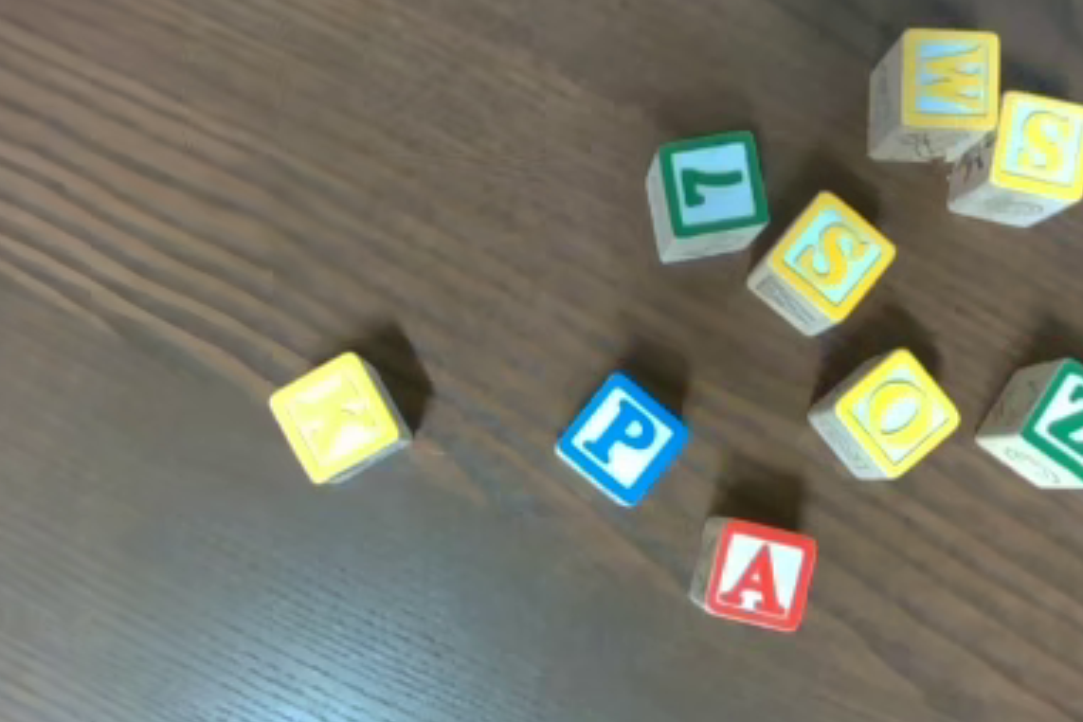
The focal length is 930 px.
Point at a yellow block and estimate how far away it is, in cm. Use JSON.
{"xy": [1047, 126], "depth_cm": 28.0}
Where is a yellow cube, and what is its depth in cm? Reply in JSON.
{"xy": [814, 279], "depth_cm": 27.9}
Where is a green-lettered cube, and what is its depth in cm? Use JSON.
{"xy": [1061, 422], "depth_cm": 28.1}
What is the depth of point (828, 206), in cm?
27.9
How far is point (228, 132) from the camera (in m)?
0.31
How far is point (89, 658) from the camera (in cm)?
30.5
